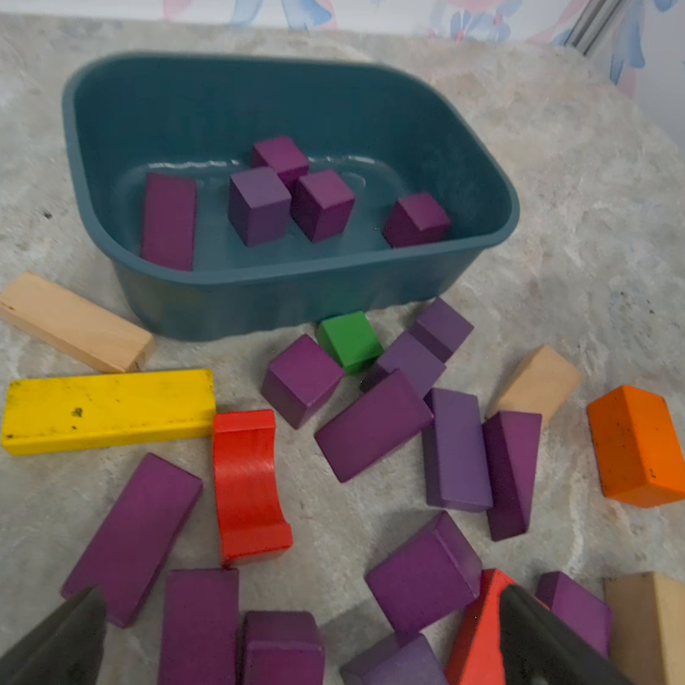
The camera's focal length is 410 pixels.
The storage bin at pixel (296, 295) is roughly 16 centimetres across.
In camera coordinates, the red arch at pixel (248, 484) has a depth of 19 centimetres.
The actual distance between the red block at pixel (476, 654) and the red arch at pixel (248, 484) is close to 12 centimetres.
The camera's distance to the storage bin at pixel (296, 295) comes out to 20 centimetres.
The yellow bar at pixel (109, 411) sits 18 centimetres from the camera.
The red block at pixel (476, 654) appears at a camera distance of 17 centimetres.
